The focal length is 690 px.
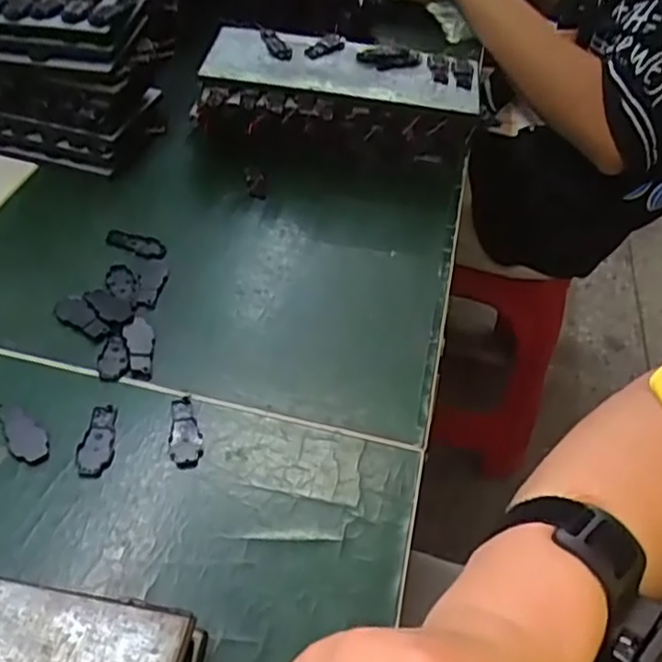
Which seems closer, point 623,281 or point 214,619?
point 214,619

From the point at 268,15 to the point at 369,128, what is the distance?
9.22 inches

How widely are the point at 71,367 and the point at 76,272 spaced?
76 mm

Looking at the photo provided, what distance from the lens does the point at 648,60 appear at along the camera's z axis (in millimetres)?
614

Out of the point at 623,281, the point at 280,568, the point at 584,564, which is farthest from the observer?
the point at 623,281

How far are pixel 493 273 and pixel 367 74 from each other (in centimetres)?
47.7

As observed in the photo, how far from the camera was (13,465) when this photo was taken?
0.319m

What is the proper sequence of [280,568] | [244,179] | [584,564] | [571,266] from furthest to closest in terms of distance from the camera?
[571,266] → [244,179] → [280,568] → [584,564]

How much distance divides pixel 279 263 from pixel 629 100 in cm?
38.0

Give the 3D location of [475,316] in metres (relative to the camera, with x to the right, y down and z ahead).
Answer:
(0.306, -0.030, 1.457)

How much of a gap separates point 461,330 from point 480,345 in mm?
76

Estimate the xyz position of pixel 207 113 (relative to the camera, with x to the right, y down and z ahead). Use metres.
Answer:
(-0.088, -0.155, 0.490)

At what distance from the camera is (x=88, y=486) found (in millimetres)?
316

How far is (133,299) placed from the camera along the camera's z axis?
403 mm

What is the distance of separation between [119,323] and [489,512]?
0.883 meters

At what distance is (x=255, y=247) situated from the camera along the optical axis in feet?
1.468

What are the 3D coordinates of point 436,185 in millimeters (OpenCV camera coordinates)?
(79, -108, 511)

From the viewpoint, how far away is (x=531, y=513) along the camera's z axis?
0.976 feet

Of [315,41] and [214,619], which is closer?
[214,619]

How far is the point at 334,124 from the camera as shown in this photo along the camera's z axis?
481 millimetres

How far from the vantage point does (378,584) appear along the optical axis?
0.296 m

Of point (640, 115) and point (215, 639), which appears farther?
point (640, 115)

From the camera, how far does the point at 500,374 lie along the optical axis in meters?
1.468
